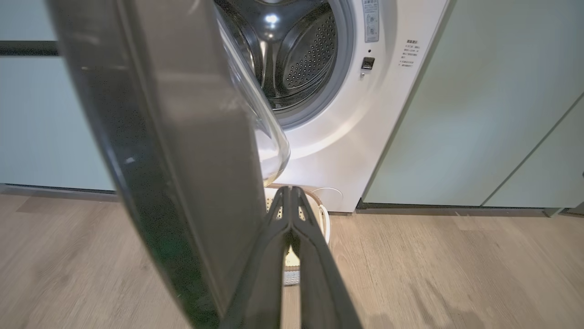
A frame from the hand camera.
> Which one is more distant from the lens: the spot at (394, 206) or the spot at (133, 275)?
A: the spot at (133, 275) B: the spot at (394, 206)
B
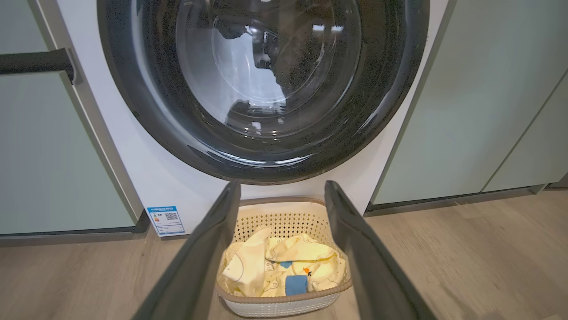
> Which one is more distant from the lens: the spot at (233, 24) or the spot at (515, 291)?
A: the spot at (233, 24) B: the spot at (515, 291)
B
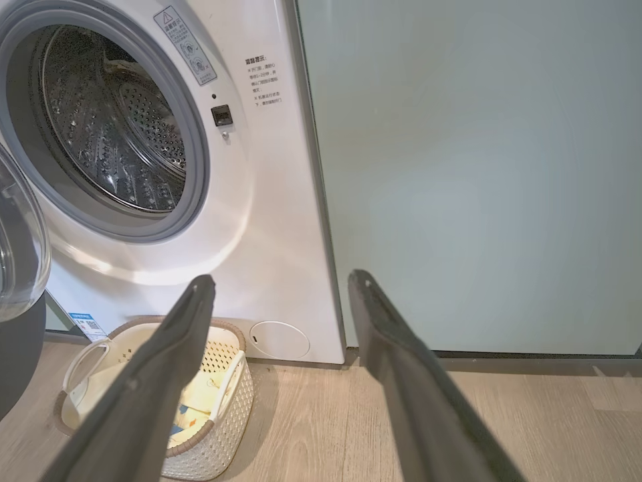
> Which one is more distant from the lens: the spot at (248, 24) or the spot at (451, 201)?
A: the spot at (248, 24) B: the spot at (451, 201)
B
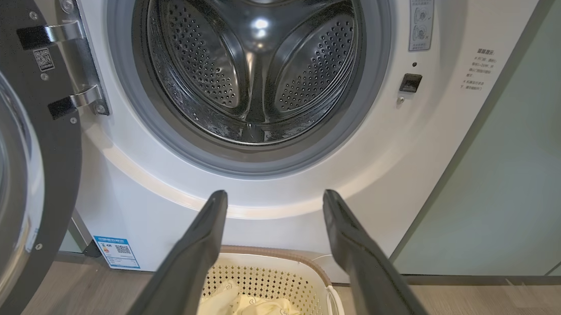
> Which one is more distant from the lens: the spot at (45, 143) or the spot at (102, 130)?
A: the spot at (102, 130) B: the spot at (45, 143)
A
